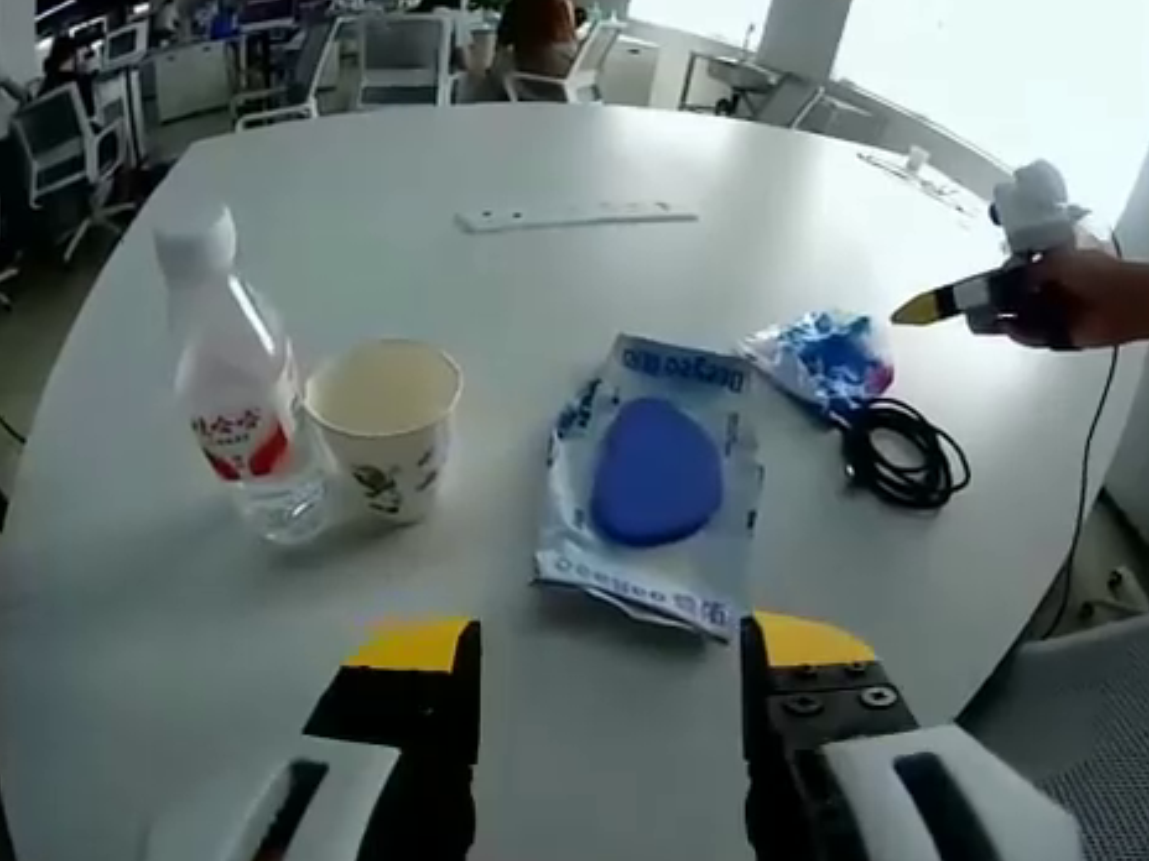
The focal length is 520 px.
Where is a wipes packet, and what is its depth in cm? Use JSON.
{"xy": [654, 478], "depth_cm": 29.7}
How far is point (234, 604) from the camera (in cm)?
19.7
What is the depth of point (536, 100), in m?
2.22
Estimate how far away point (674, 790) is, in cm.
18.0
